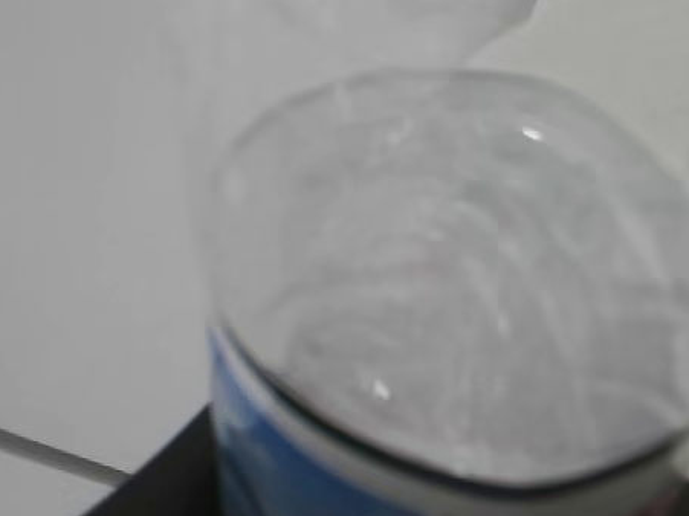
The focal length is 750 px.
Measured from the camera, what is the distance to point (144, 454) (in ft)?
1.230

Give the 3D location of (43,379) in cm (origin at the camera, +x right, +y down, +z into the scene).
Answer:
(-13.3, 5.4, 35.0)

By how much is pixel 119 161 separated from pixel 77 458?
138mm

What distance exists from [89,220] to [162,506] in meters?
0.287

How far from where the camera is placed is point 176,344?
0.378m

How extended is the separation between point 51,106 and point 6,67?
0.023 metres

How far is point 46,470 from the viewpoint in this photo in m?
0.357

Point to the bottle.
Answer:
[477, 330]

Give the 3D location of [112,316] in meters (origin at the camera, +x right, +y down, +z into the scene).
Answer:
(-0.108, 0.027, 0.362)

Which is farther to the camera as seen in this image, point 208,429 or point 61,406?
point 61,406

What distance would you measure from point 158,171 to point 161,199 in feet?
0.043

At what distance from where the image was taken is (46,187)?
343 millimetres

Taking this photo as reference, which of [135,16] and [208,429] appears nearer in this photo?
[208,429]

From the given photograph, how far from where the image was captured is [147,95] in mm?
359

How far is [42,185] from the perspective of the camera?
342mm

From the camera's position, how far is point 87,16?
1.127ft

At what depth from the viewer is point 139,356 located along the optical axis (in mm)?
370
